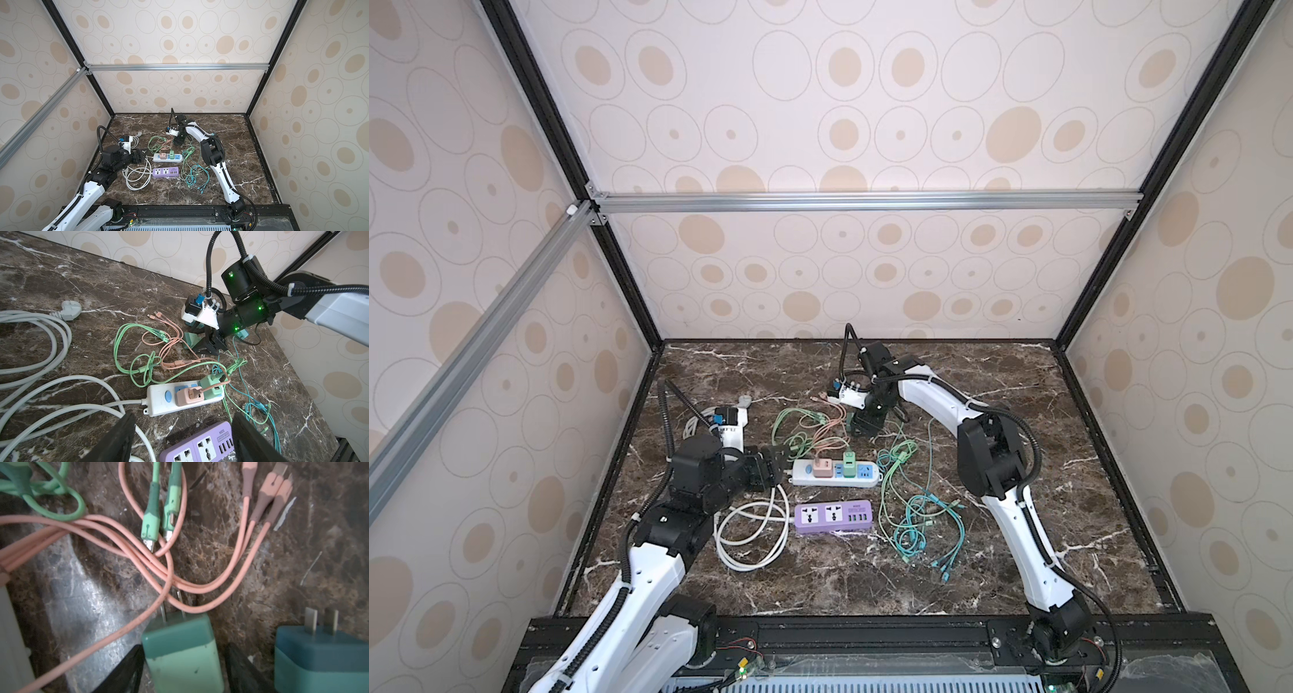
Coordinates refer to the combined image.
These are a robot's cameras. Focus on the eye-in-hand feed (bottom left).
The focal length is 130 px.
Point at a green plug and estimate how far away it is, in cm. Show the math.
Position in the image: (179, 642)
Endpoints: (145, 661), (217, 646)
Apparent size = √((217 - 145)² + (661 - 646)²) = 74 px
Actual size ≈ 4.0 cm
Depth = focal length · actual size / apparent size = 130 · 4.0 / 74 = 7.0 cm
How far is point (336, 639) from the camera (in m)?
0.076
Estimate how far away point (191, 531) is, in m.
0.094
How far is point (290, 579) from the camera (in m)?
0.095
